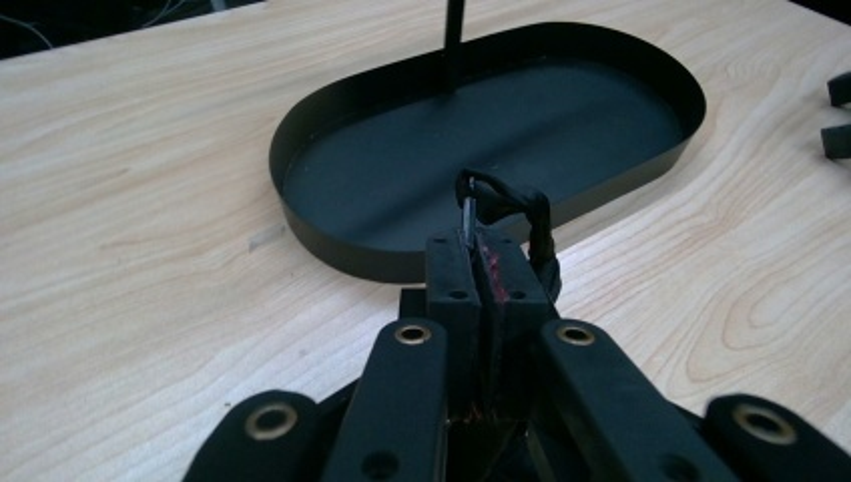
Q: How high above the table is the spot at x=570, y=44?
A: 0.015 m
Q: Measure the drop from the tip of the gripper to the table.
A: 0.104 m
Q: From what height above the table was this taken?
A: 0.199 m
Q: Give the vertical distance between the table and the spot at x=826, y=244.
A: 0.000 m
